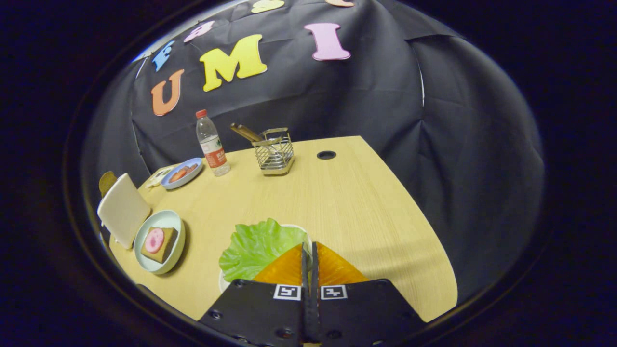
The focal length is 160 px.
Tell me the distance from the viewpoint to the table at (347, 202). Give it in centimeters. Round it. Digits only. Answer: 27
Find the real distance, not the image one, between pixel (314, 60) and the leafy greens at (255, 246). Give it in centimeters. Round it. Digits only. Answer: 76
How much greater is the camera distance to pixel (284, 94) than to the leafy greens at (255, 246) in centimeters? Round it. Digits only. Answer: 43
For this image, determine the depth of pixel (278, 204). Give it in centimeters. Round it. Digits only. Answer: 29
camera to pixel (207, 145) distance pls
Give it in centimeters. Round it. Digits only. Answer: 36
